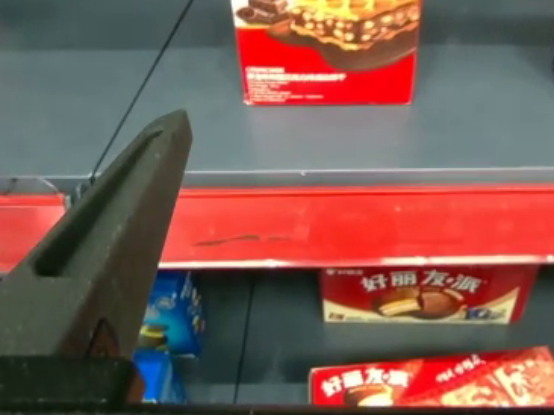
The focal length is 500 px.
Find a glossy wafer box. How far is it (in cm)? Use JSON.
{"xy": [400, 294], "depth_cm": 58.1}
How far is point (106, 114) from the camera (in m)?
0.279
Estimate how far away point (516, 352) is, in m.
0.473
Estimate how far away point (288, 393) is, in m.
0.546
